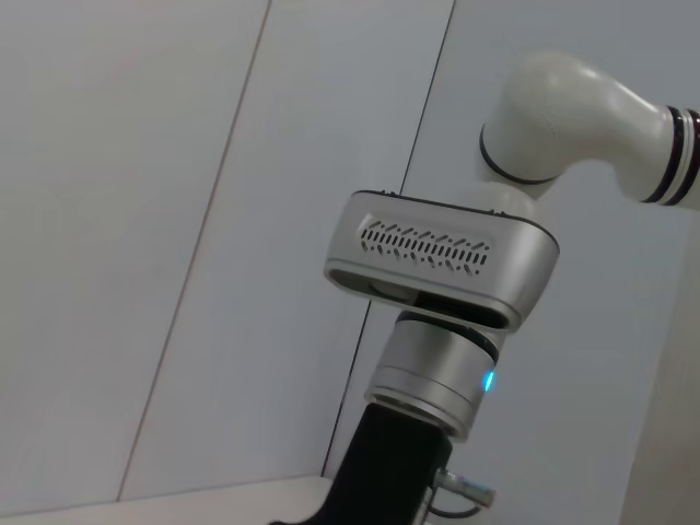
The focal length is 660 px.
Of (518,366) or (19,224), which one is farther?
(518,366)

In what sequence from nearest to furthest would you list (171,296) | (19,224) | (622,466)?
(19,224)
(171,296)
(622,466)

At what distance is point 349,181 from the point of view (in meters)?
0.86

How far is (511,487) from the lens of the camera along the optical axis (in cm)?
86.6

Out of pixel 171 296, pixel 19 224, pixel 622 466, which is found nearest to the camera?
pixel 19 224

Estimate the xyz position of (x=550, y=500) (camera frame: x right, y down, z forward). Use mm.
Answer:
(262, 297, 848)

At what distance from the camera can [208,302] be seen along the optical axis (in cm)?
66.2

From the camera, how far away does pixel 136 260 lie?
567 millimetres

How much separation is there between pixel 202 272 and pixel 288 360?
0.22 metres

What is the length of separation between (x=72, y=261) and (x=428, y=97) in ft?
2.13

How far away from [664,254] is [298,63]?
514 millimetres

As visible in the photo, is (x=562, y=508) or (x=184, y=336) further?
(x=562, y=508)

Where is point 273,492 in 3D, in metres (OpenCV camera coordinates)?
(-0.082, 0.272, 0.802)

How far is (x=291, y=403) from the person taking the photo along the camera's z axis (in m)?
0.85

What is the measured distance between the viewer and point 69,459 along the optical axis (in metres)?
0.55

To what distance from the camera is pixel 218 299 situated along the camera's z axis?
2.212 feet

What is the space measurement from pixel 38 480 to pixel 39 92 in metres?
0.30

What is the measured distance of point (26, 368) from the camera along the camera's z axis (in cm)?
49.9

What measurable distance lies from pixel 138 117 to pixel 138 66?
0.129 ft

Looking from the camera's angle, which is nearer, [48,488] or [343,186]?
[48,488]

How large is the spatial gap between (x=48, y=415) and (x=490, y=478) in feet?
1.88

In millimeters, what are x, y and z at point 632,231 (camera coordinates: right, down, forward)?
(374, -44, 867)

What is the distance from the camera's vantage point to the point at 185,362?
651 millimetres
